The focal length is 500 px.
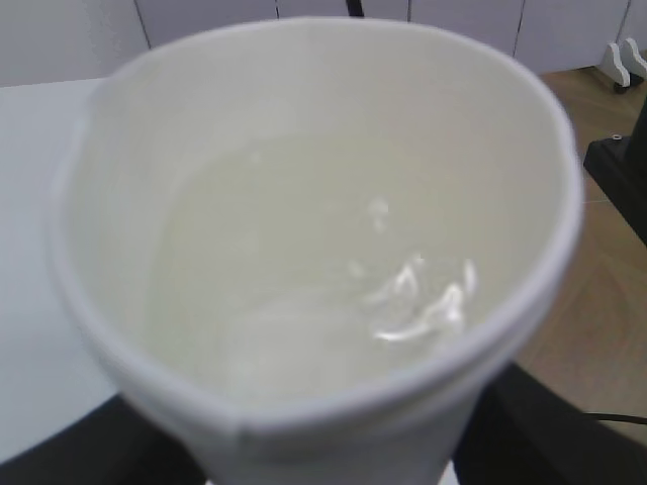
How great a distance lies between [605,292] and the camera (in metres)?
1.243

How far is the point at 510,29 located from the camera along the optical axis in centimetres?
175.8

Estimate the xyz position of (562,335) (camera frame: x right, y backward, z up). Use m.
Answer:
(0.554, -1.163, -0.255)

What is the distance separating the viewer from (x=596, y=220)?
1426 mm

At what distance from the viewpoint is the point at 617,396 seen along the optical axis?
104.7 cm

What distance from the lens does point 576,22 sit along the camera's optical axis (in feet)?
5.977

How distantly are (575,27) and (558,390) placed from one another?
4.566 ft

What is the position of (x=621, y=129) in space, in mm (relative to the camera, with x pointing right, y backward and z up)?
(1029, -1736, 333)

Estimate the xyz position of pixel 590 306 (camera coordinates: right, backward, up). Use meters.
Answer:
(0.648, -1.217, -0.196)

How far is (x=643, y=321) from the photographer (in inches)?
46.15

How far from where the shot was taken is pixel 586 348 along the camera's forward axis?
1.136 m

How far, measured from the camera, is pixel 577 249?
1353 millimetres

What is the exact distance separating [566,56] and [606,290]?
107.5cm

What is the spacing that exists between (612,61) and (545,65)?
10.43 inches

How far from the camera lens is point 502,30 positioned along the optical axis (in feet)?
5.756
